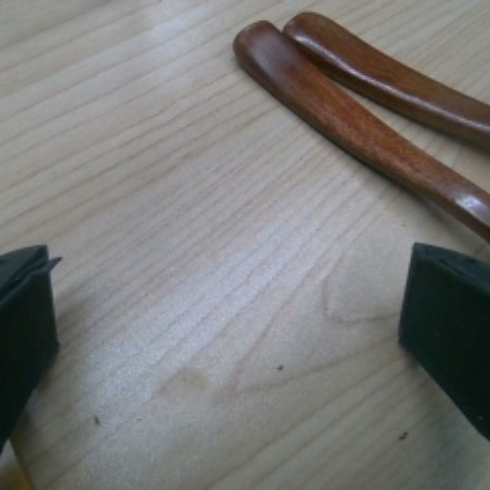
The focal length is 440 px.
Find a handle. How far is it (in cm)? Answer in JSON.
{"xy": [341, 56], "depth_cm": 13.5}
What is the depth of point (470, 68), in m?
0.144
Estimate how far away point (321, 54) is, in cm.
13.6
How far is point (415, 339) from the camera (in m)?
0.094
